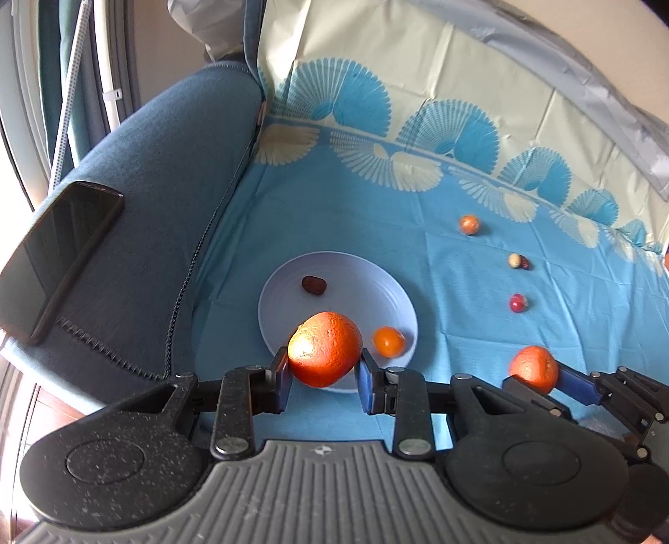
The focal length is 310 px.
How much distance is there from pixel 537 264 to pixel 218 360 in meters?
0.630

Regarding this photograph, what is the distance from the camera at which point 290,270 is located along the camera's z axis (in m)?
0.407

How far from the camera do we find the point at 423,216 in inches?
22.44

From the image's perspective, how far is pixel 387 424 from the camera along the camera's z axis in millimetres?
324

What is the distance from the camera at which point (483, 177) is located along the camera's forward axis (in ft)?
2.324

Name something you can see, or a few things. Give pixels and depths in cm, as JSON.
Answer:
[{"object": "brown date", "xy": [314, 285], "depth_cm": 40.5}, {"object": "small orange fruit", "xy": [389, 341], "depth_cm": 35.8}, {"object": "pale plate", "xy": [360, 285], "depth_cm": 42.9}, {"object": "dark phone", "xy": [59, 255], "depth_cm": 18.5}]

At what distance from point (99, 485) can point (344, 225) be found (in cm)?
50.1

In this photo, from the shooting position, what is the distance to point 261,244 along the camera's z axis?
0.457 meters

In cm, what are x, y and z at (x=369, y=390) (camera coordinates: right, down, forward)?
(1.6, 3.9, 10.6)

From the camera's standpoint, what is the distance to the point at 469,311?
448 millimetres

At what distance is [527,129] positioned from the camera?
2.006ft

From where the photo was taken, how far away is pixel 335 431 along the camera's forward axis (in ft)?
1.020

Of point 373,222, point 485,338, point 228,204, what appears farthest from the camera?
point 373,222

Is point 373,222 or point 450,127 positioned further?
point 450,127

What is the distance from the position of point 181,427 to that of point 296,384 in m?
0.277

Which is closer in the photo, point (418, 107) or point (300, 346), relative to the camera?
point (300, 346)

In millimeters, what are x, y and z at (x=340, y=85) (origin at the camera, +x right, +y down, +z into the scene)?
(31, -419, 579)

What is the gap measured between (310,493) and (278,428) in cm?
28.5
